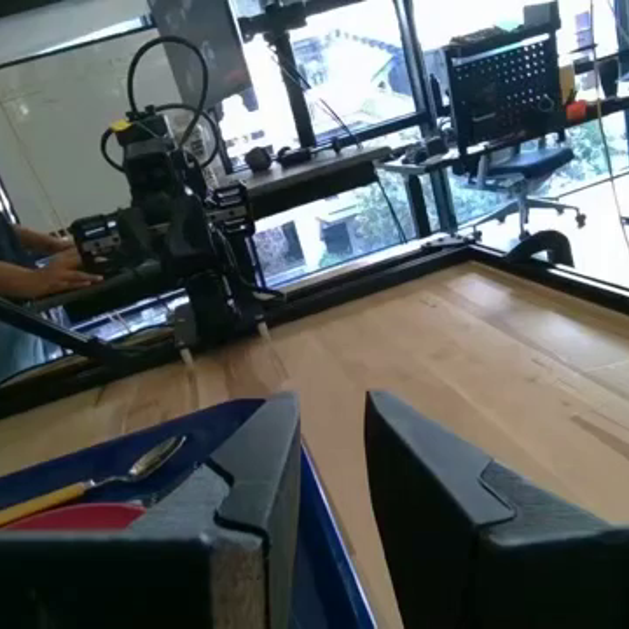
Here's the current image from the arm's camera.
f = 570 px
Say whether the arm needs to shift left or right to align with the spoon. left
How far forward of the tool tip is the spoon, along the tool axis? 33.1 centimeters
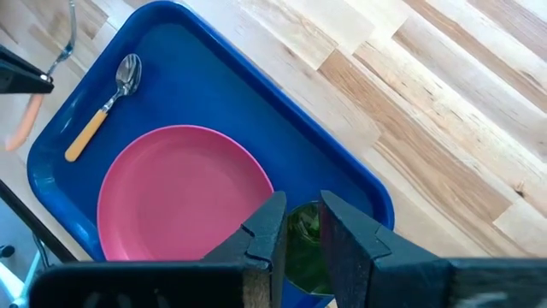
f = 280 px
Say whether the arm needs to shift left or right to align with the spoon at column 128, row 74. left
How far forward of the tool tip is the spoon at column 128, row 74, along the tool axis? 30.9 centimeters
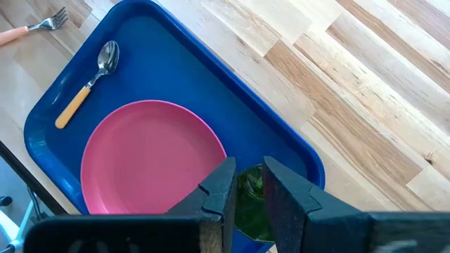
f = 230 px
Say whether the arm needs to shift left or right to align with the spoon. left
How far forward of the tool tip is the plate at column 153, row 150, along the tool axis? 25.2 centimeters
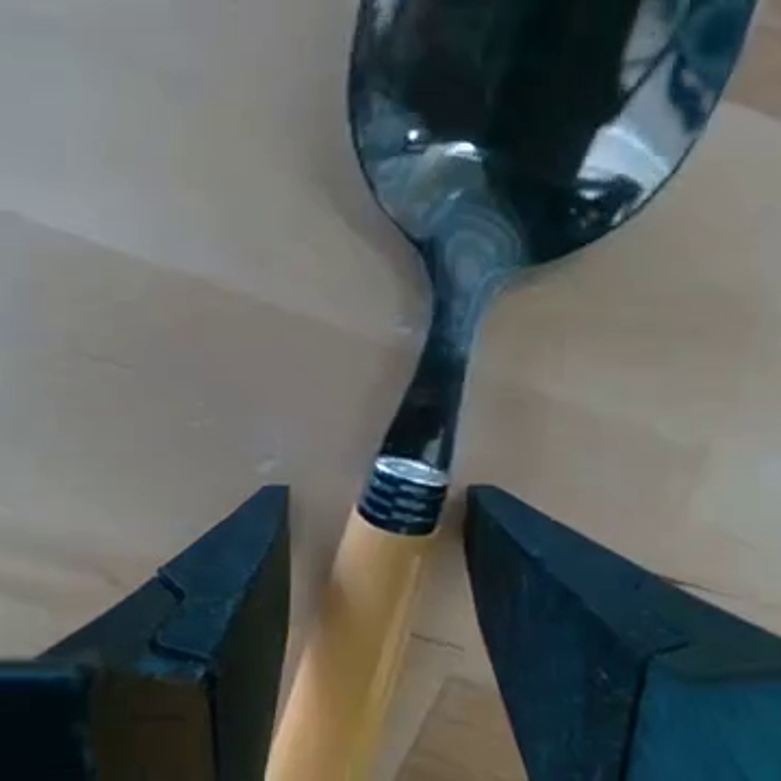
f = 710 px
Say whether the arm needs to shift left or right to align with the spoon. right
